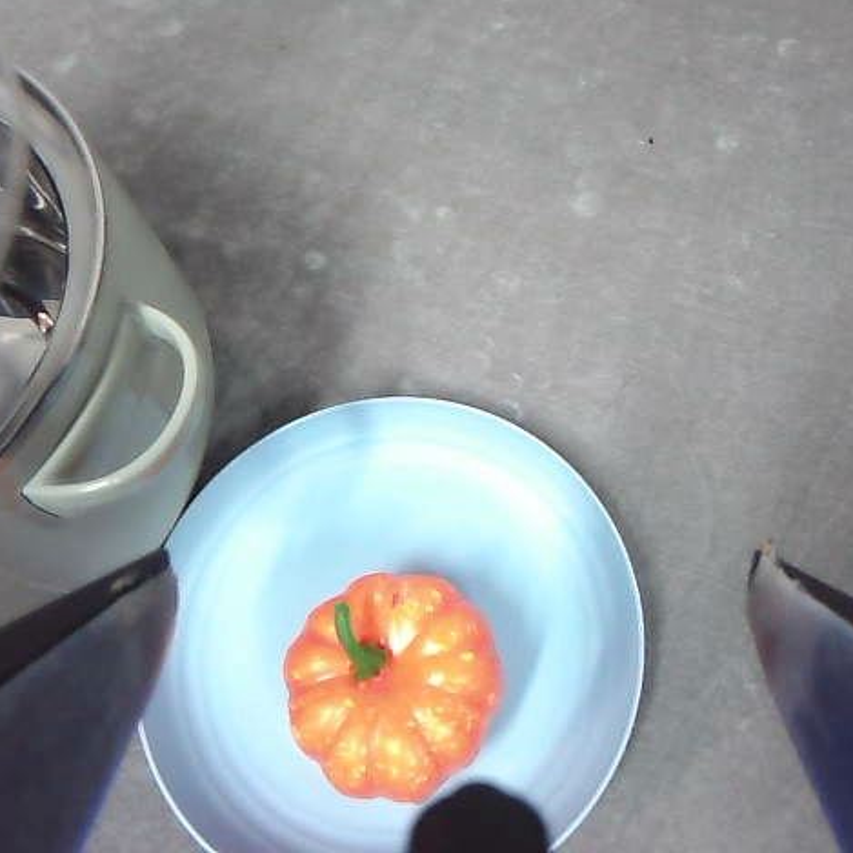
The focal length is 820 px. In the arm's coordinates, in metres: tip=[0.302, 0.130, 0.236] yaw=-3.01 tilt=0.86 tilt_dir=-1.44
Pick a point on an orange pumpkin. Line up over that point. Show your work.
Orange pumpkin: at (391, 662)
Where the gripper would land: (458, 719)
Error right in the picture ≈ -0.024 m
Error up in the picture ≈ 0.018 m
Picture right, in the arm's axes = (cos(yaw), sin(yaw)) = (cos(-3.01), sin(-3.01)) = (-0.991, -0.131)
Picture up, in the arm's axes = (-sin(yaw), cos(yaw)) = (0.131, -0.991)
Move = error right × picture right + error up × picture up = -0.024 × (-0.991, -0.131) + 0.018 × (0.131, -0.991) = (0.026, -0.015) m
Goal = tip + move = (0.302, 0.130) + (0.026, -0.015) = (0.328, 0.115) m
Distance to move = √(0.026² + (-0.015)²) = 0.030 m
Lined up to begin with (within 0.02 m)? 0.030 ≥ 0.02, so no
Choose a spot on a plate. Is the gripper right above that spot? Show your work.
Plate: at (381, 484)
Where the gripper would land: (458, 719)
Error right in the picture ≈ -0.036 m
Error up in the picture ≈ 0.106 m
Picture right, in the arm's axes = (cos(yaw), sin(yaw)) = (cos(-3.01), sin(-3.01)) = (-0.991, -0.131)
Picture up, in the arm's axes = (-sin(yaw), cos(yaw)) = (0.131, -0.991)
Move = error right × picture right + error up × picture up = -0.036 × (-0.991, -0.131) + 0.106 × (0.131, -0.991) = (0.050, -0.100) m
Goal = tip + move = (0.302, 0.130) + (0.050, -0.100) = (0.352, 0.030) m
Distance to move = √(0.050² + (-0.100)²) = 0.112 m
Lined up (within 0.02 m)? 0.112 ≥ 0.02, so no
